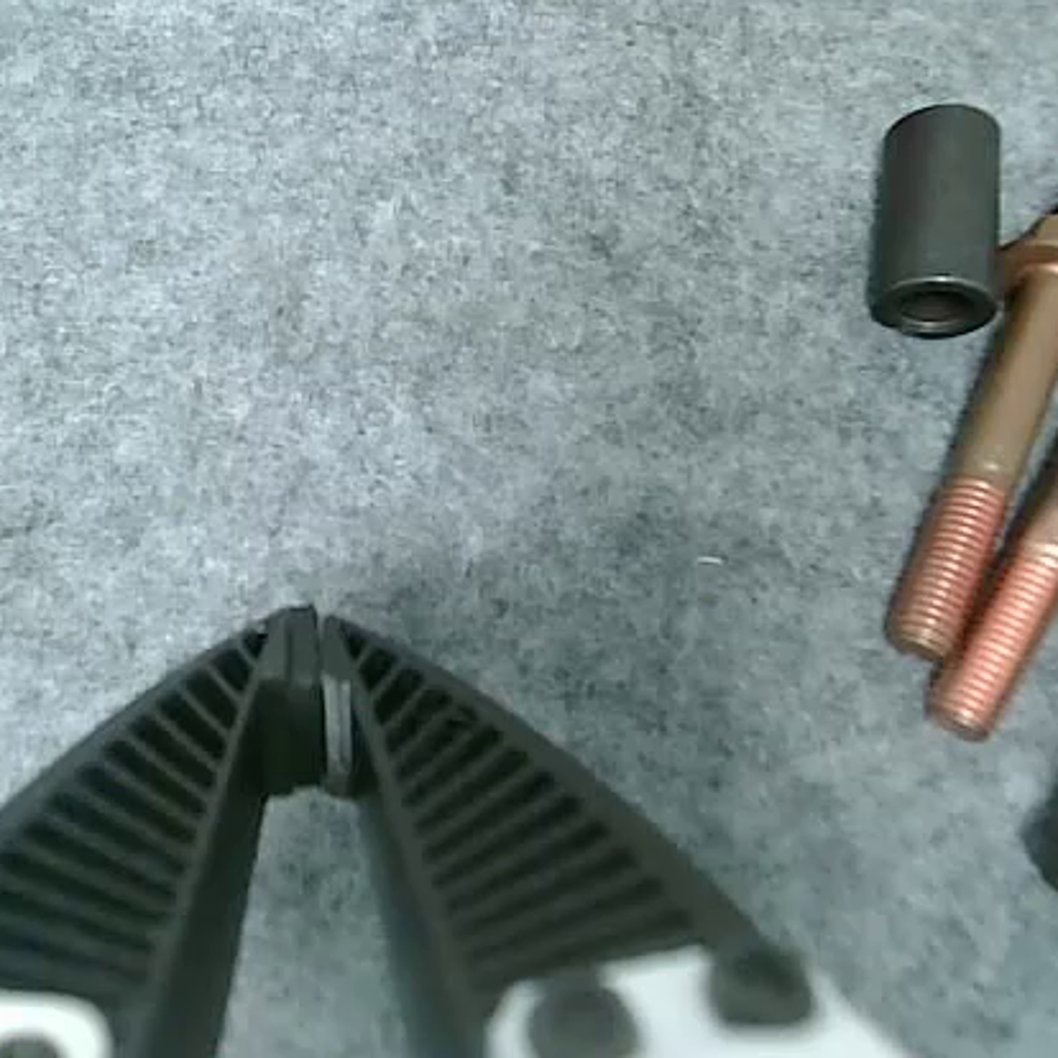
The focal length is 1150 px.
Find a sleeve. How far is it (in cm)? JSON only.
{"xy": [936, 221], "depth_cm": 18.1}
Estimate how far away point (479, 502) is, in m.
0.176
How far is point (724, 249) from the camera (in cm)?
19.4
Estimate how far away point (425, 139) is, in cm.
19.9
